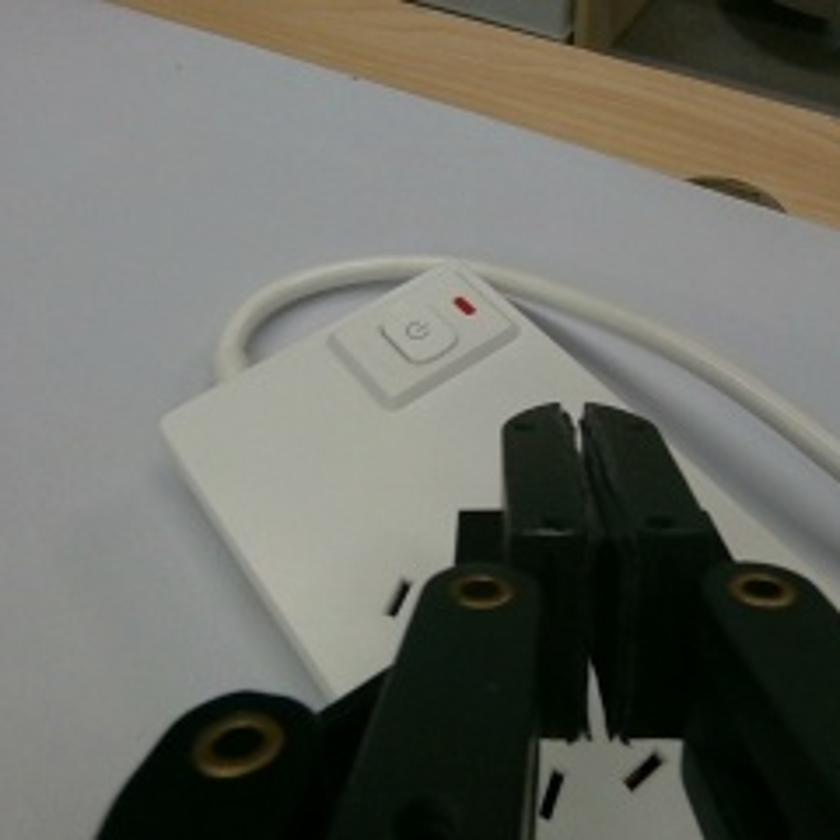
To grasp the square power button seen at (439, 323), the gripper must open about 0.04 meters.
